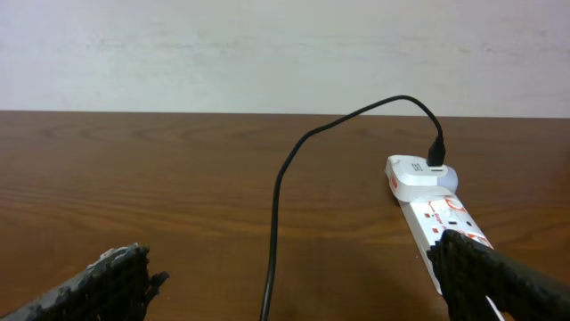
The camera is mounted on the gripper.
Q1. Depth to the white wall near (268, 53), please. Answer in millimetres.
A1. 568 millimetres

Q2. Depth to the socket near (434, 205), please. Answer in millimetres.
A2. 324 millimetres

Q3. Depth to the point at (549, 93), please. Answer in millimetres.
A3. 562 millimetres

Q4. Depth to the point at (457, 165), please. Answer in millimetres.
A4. 443 millimetres

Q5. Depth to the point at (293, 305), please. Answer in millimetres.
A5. 256 millimetres

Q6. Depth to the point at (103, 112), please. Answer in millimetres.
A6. 653 millimetres

